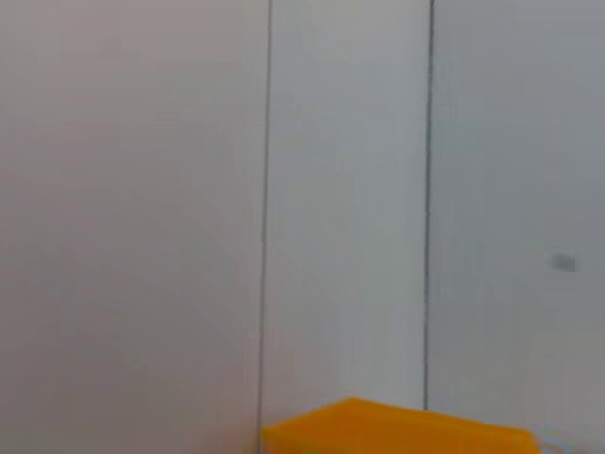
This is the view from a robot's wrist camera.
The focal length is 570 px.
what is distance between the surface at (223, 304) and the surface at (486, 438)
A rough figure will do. roughly 260 millimeters
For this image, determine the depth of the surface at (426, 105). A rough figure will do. roughly 879 millimeters
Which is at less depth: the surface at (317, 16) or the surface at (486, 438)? the surface at (486, 438)
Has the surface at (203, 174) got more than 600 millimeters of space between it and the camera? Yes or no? no
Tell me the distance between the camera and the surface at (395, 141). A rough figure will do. roughly 785 millimeters
